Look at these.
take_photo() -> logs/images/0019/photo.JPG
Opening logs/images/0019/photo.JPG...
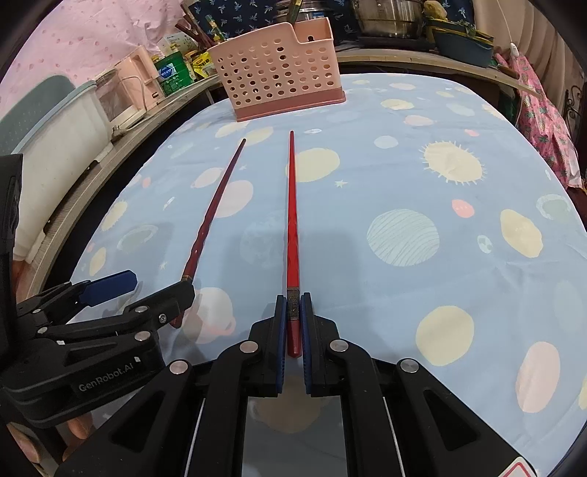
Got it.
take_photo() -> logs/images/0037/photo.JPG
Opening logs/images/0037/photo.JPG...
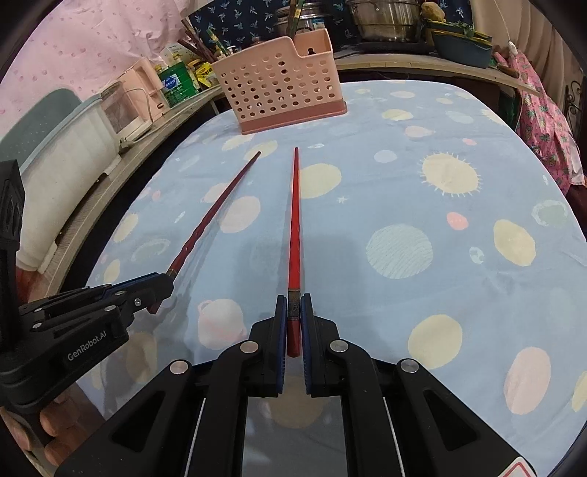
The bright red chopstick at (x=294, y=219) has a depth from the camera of 6.8 inches.
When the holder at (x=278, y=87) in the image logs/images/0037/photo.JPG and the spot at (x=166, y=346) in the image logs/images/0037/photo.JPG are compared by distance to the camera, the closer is the spot at (x=166, y=346) in the image logs/images/0037/photo.JPG.
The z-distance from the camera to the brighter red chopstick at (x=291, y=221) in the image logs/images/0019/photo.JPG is 6.4 inches.
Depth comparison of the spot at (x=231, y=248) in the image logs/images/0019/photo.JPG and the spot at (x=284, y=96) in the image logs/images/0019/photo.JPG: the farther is the spot at (x=284, y=96) in the image logs/images/0019/photo.JPG.
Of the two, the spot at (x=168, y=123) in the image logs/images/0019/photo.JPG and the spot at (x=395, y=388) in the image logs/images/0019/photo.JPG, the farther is the spot at (x=168, y=123) in the image logs/images/0019/photo.JPG.
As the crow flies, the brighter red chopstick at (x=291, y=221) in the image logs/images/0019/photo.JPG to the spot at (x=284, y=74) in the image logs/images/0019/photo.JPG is 9.8 inches.
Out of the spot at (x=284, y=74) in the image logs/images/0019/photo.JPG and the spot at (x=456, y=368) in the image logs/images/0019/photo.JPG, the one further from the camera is the spot at (x=284, y=74) in the image logs/images/0019/photo.JPG.
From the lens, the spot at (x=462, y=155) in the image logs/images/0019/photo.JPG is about 6.5 inches away.
